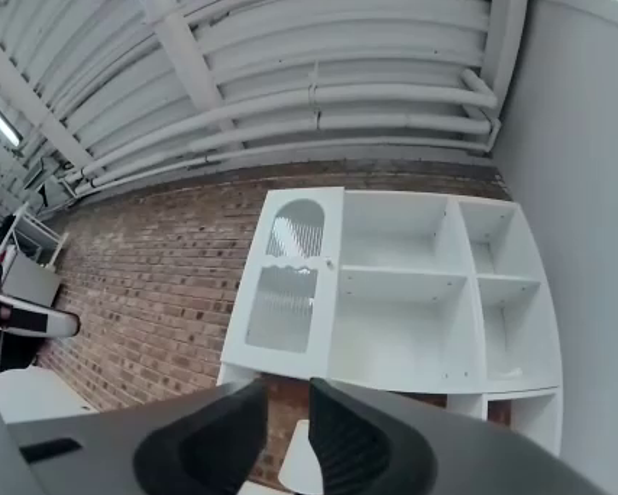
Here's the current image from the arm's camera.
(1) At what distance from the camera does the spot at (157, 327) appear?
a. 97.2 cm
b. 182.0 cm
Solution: a. 97.2 cm
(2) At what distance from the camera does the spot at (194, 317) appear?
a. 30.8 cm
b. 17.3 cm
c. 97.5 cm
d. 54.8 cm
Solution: c. 97.5 cm
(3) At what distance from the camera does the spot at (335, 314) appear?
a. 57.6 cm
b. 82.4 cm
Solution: a. 57.6 cm
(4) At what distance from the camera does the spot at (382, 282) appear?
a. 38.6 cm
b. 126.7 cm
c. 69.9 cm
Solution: c. 69.9 cm
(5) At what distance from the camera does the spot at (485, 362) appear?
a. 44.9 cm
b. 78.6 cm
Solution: a. 44.9 cm
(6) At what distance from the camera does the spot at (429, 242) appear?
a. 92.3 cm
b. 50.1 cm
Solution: a. 92.3 cm
